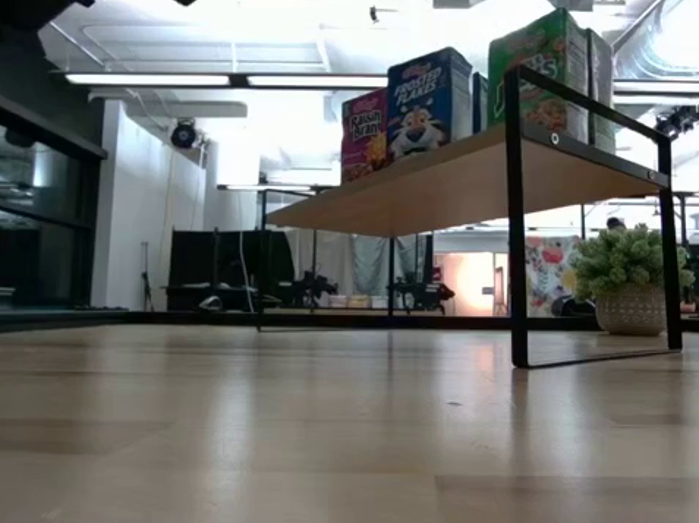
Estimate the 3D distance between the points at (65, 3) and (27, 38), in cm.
4.7
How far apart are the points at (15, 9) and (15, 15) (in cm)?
0.6
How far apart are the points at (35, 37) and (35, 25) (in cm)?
1.0
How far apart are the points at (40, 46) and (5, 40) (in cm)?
2.9
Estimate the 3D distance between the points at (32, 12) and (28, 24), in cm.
1.6
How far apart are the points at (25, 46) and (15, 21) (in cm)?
2.0
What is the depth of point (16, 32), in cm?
41.4
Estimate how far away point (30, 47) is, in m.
0.422
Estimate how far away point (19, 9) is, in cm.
40.4
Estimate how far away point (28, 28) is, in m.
0.425
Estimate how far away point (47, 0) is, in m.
0.403
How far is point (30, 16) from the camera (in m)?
0.412
